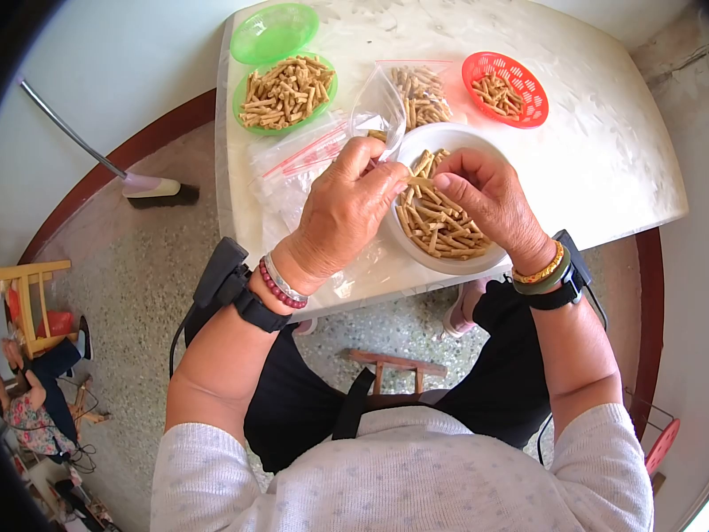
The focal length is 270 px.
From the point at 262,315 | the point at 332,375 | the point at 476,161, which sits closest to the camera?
the point at 476,161

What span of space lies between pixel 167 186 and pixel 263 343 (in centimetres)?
73.0

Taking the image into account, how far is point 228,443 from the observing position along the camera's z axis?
0.651ft

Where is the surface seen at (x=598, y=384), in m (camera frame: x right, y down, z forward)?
(0.270, 0.134, 0.191)

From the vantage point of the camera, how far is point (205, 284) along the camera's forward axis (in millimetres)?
239

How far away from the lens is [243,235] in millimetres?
381

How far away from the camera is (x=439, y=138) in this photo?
13.14 inches

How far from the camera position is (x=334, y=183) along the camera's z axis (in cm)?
20.2

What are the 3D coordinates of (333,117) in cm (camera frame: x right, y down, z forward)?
(-3.5, -21.6, 35.6)

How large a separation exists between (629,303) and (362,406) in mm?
1373

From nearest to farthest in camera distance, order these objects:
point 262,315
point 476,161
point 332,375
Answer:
point 476,161
point 262,315
point 332,375

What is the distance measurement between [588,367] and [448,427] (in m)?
0.210

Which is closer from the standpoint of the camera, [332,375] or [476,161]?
[476,161]

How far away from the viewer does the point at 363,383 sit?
0.468 meters

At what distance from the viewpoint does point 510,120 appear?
1.082ft

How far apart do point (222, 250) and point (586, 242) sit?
1.849 feet

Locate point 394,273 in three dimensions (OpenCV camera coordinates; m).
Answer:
(0.055, 0.010, 0.374)

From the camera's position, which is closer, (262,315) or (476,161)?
(476,161)

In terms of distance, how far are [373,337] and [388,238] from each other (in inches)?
19.81

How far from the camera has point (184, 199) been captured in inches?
31.57

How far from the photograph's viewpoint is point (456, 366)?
2.638 ft

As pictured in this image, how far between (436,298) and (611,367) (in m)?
0.618
